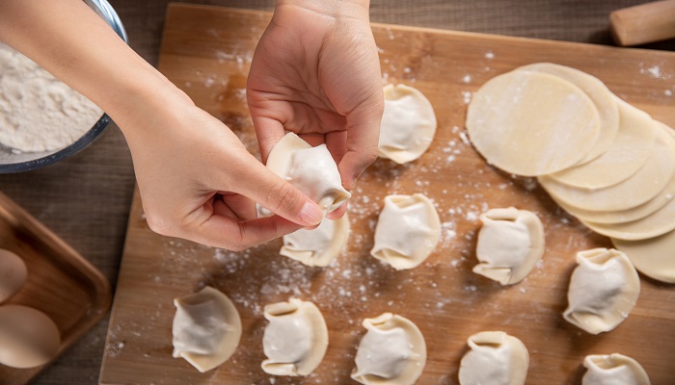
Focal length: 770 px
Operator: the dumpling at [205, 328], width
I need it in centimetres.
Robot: 4.7 centimeters
